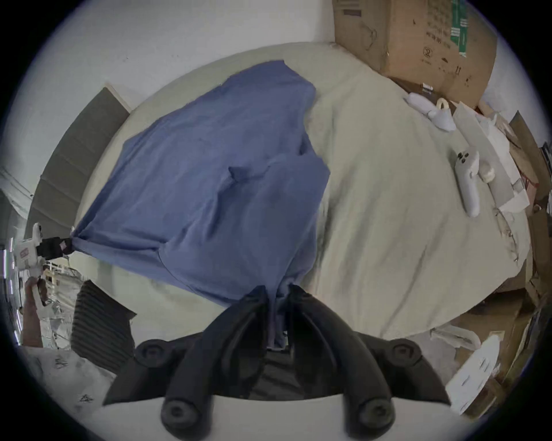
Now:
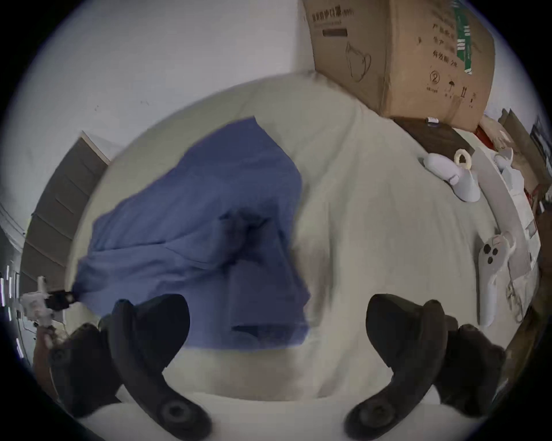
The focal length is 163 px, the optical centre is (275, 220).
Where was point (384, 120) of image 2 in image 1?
[383, 77]
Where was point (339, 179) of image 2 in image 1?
[340, 93]
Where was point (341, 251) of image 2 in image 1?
[339, 120]
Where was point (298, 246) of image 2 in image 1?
[312, 115]
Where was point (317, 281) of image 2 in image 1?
[323, 130]
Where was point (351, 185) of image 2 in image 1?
[348, 97]
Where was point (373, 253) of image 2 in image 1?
[361, 124]
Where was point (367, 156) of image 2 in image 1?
[362, 88]
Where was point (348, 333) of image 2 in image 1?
[347, 157]
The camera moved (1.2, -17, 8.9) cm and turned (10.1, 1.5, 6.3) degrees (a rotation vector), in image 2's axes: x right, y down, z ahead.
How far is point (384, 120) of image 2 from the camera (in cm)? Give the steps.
In image 1: (383, 77)
Lens distortion: too large to triangulate
Estimated depth ≈ 27.4 cm
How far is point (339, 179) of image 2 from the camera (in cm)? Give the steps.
In image 1: (340, 93)
Lens distortion: too large to triangulate
Estimated depth ≈ 21.2 cm
